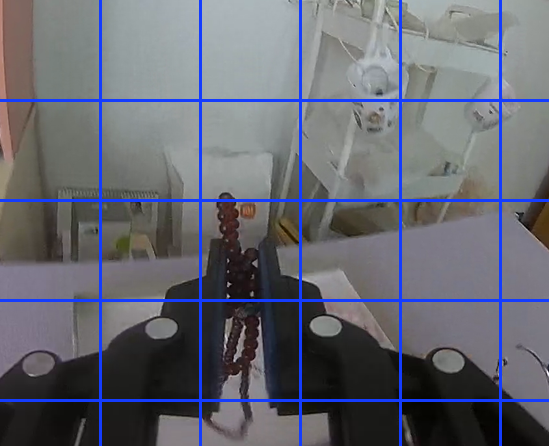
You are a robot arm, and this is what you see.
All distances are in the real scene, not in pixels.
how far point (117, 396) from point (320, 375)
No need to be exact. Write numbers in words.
Four centimetres
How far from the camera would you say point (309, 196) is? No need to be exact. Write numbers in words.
One hundred one centimetres
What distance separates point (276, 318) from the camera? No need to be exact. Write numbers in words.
Nine centimetres
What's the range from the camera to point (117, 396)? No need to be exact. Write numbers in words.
Six centimetres
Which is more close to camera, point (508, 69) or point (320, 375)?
Point (320, 375)
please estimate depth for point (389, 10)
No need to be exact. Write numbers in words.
Fifty-nine centimetres
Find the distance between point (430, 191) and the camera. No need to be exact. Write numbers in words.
Eighty-seven centimetres
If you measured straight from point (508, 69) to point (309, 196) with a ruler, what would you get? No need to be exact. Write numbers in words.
Ninety-one centimetres
